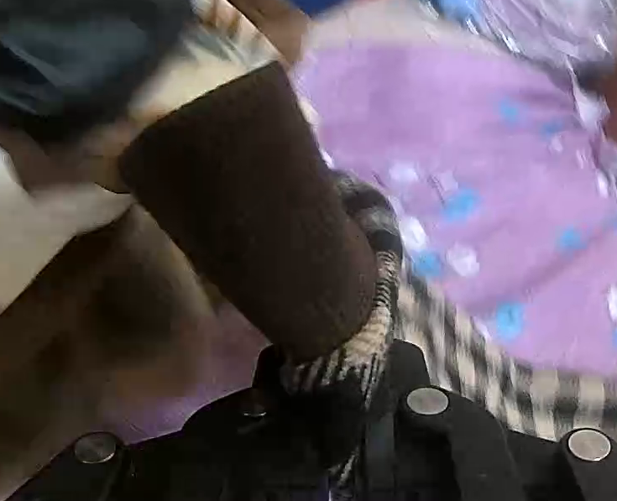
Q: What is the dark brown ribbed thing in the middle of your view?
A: A knitted fabric band, like a cuff
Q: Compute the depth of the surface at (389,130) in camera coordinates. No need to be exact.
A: 31 cm
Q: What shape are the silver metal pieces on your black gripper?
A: They are round, like small discs.
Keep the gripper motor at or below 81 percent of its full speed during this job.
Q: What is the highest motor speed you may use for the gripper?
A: The gripper motor may run at up to 81 percent of its full speed.
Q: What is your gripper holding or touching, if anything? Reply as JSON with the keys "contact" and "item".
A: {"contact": true, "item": "checked black and cream fabric with a dark brown ribbed band"}
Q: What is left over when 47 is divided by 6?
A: The remainder is 5.
